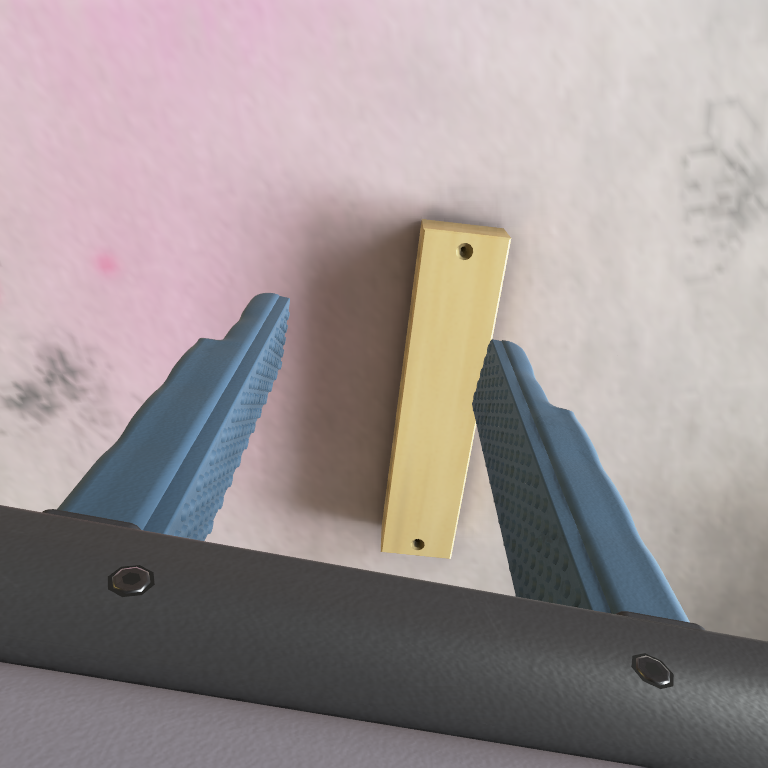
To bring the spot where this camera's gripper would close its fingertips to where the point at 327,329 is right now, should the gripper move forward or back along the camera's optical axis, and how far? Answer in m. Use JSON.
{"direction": "forward", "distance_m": 0.081}

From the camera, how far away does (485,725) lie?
0.205 feet

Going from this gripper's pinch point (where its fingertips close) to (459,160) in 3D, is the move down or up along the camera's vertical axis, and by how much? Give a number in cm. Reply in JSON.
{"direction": "up", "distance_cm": 7.9}

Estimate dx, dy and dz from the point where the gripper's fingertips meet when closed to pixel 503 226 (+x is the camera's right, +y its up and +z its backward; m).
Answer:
(0.049, 0.055, -0.061)

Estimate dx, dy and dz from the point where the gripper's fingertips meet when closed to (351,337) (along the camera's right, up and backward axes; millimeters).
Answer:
(-15, 11, -82)

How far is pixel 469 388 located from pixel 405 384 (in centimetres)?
2.7

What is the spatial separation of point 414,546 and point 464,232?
0.150 meters

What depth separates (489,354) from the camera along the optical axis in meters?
0.202

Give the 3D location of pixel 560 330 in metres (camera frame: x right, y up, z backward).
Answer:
(0.078, 0.024, -0.287)

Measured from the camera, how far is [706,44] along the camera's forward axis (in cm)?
24.0

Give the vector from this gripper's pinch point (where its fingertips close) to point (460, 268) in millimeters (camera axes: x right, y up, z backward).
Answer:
(30, 35, -47)

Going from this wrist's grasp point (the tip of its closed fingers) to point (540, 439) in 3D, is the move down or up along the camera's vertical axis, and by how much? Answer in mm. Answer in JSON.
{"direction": "down", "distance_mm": 23}

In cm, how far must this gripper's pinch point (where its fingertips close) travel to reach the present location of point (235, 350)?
6.4

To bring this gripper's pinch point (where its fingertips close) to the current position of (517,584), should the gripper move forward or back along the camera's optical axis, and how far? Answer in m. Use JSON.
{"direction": "back", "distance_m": 0.075}

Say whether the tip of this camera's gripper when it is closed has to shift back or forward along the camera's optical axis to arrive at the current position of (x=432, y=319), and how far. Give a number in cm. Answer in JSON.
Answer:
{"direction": "forward", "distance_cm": 5.6}

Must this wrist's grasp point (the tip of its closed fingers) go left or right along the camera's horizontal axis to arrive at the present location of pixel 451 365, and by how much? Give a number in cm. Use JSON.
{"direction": "right", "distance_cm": 2.8}

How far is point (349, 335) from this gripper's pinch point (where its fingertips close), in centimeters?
8.4

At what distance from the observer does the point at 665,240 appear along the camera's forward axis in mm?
270

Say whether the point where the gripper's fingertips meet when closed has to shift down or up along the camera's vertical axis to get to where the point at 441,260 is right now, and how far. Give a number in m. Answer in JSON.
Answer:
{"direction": "up", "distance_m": 0.038}
